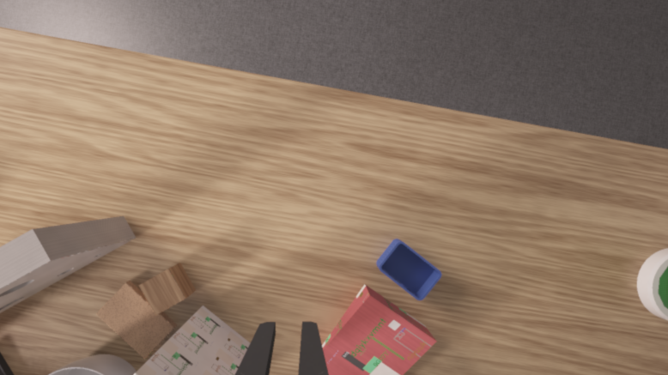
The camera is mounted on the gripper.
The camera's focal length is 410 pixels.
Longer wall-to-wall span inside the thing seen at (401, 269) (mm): 61
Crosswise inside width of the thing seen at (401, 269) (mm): 39
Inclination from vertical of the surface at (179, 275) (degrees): 0
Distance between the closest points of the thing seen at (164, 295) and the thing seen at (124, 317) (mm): 9
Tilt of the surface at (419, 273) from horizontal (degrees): 0
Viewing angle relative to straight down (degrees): 2
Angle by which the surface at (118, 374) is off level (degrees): 84
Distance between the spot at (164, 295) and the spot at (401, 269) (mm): 283
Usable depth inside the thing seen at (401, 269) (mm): 25
